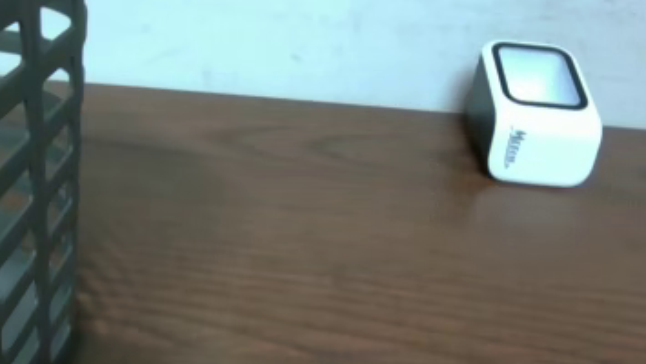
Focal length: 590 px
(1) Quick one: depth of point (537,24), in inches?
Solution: 23.5 in
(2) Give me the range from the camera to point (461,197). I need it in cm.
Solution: 49.0 cm
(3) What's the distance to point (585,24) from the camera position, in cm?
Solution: 60.0 cm
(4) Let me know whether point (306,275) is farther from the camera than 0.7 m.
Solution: No
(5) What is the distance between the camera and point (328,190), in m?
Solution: 0.470 m
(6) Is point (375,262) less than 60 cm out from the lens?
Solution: Yes
